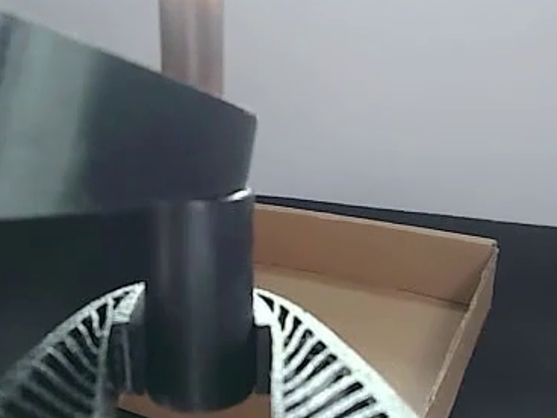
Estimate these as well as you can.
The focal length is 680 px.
Input: Which has the larger distance to the camera, the black sleeve at pixel (197, 244) or the surface at (412, 247)? Reply in plain English.
Output: The surface at (412, 247) lies farther out.
Input: How far is the surface at (268, 34) away from the surface at (426, 280), in cm? Reply in plain English.
Output: They're about 22.9 cm apart.
Input: Is the surface at (426, 280) more in the foreground than the surface at (268, 34)? Write 1 for yes and 0 for no.
Output: 1
